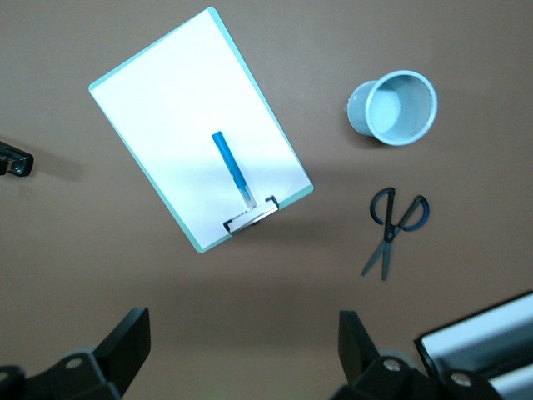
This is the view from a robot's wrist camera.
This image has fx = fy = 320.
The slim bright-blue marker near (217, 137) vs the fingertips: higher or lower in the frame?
higher
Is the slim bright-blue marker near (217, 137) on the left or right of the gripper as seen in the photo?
left
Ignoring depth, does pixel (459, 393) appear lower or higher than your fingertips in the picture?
lower
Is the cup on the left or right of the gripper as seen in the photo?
right
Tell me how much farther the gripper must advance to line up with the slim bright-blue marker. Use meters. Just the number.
0.338
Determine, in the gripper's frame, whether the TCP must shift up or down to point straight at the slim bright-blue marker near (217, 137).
up
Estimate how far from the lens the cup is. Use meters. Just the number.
0.485
